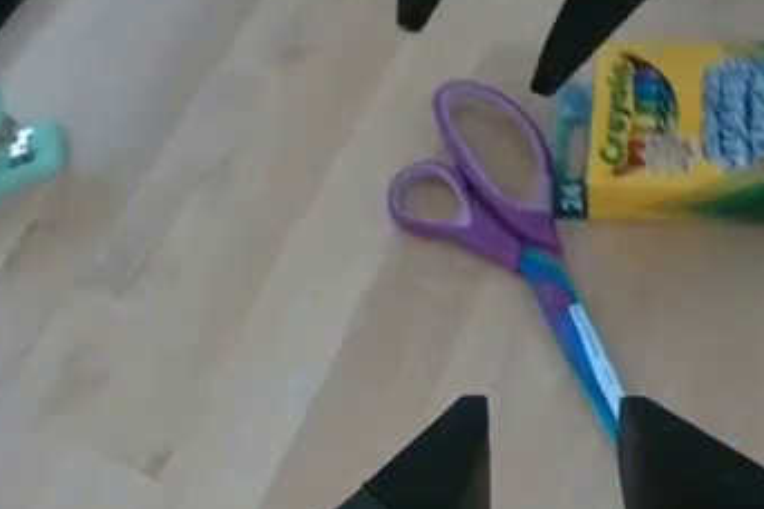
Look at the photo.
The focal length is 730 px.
The planar move that aligns the end effector with the crayon box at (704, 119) is 74 millimeters to the right and 27 millimeters up.
The remaining forward travel before the fingers are even with the crayon box is 198 millimeters.
The lateral move that lines the hand up with the scissors is 6 millimeters to the left.
